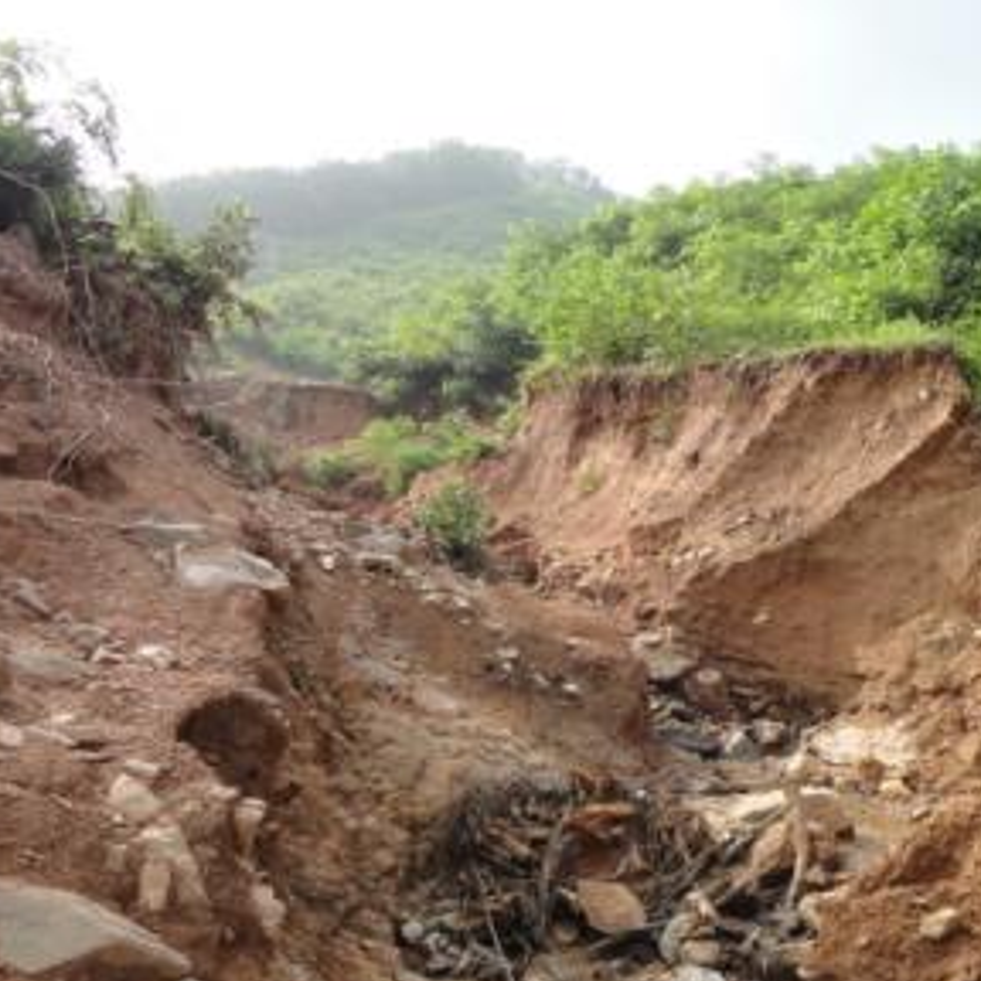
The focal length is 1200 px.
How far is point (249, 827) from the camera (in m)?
3.137
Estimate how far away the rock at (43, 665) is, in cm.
331.2
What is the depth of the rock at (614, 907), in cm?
469.5
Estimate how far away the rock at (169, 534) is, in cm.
467.6
